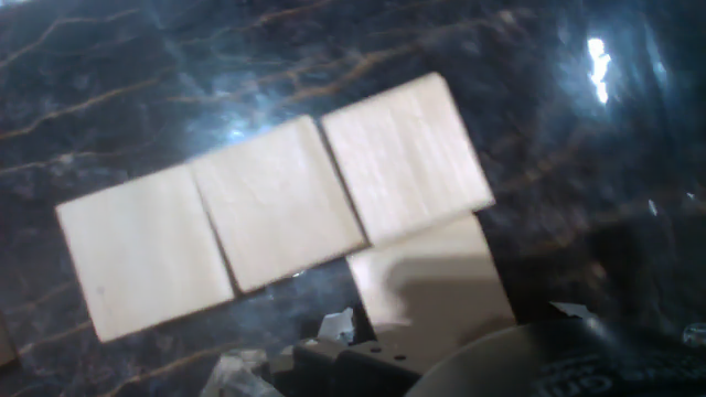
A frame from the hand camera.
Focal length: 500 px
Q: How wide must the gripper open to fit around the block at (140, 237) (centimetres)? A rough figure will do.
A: Somewhere near 6 centimetres.
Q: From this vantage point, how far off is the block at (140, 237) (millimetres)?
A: Somewhere near 213 millimetres.
